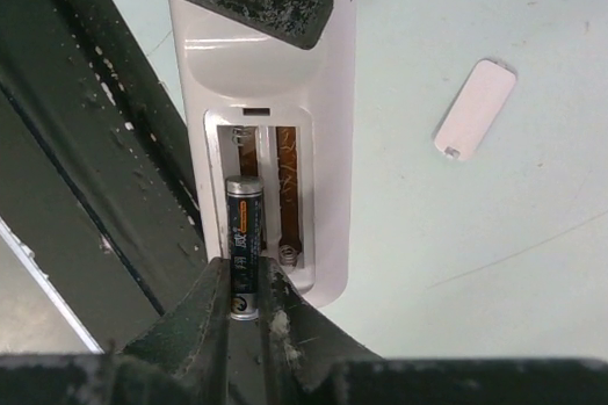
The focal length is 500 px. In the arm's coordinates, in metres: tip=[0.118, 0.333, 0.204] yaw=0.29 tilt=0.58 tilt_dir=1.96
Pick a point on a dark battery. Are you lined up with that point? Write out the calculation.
Dark battery: at (244, 186)
Where the gripper would land: (265, 146)
Offset right in the picture ≈ 0.001 m
Offset up in the picture ≈ 0.028 m (as if seen from straight overhead; perspective puts the point's pixel below the landing spot)
Picture right, in the arm's axes = (cos(yaw), sin(yaw)) = (cos(0.29), sin(0.29)) = (0.958, 0.286)
Picture up, in the arm's axes = (-sin(yaw), cos(yaw)) = (-0.286, 0.958)
Move = offset right × picture right + offset up × picture up = 0.001 × (0.958, 0.286) + 0.028 × (-0.286, 0.958) = (-0.007, 0.027) m
Goal = tip + move = (0.118, 0.333) + (-0.007, 0.027) = (0.111, 0.360) m
Length of the move = √((-0.007)² + 0.027²) = 0.028 m
Lined up (within 0.02 m)? 0.028 ≥ 0.02, so no
